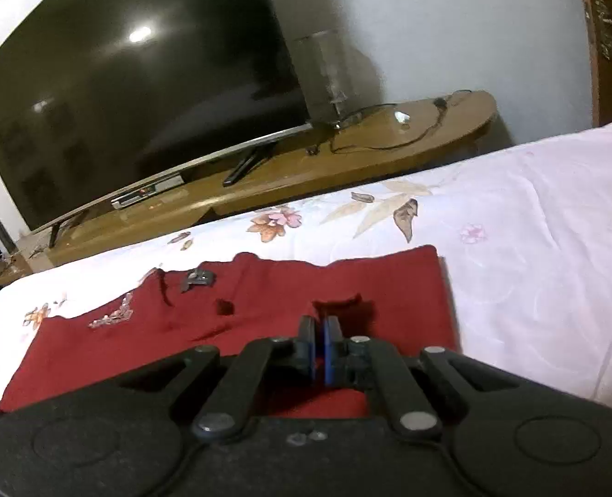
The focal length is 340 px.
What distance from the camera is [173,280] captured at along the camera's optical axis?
1.174 feet

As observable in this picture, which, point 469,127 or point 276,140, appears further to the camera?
point 276,140

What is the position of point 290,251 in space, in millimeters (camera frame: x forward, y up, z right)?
(344, -3, -15)

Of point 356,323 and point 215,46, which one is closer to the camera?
point 356,323

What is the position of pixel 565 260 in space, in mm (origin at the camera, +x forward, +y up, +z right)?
(214, -10, 203)

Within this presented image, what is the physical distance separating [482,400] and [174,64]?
896 millimetres

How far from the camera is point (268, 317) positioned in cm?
26.3

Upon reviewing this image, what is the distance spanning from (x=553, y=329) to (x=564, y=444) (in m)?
0.18

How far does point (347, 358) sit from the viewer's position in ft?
0.34

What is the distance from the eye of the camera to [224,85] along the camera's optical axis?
751mm

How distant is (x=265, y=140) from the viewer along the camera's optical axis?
83.3 cm

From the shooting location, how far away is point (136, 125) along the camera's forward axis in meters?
0.82

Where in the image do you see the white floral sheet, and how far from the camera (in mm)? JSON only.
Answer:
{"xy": [558, 253], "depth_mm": 222}

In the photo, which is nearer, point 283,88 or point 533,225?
point 533,225

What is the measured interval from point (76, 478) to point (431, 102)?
3.386 feet

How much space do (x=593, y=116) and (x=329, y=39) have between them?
93.3cm

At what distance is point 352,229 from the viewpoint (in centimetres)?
34.0

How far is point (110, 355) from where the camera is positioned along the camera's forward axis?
28.4 centimetres
